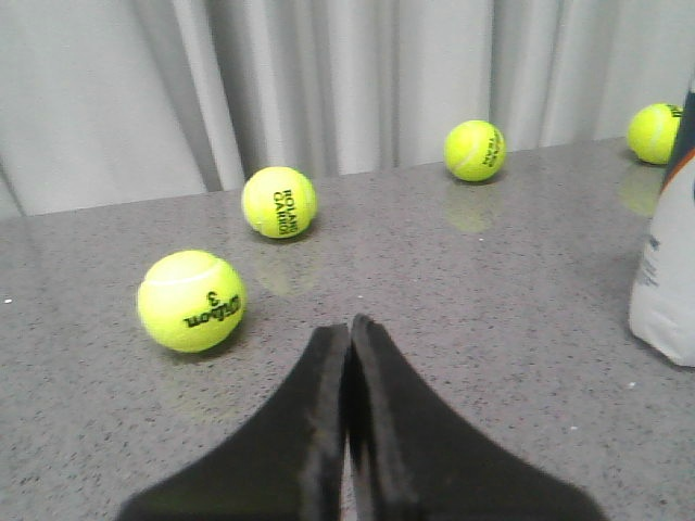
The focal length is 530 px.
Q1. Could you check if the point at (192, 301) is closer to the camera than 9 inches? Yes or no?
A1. no

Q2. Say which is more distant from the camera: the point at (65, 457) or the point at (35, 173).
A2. The point at (35, 173) is further away.

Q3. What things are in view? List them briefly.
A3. Tennis balls, a speckled countertop, a pale curtain-like backdrop, a white and dark object, a dark pointed shape

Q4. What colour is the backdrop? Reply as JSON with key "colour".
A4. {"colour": "light grey"}

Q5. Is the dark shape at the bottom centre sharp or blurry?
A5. Blurry

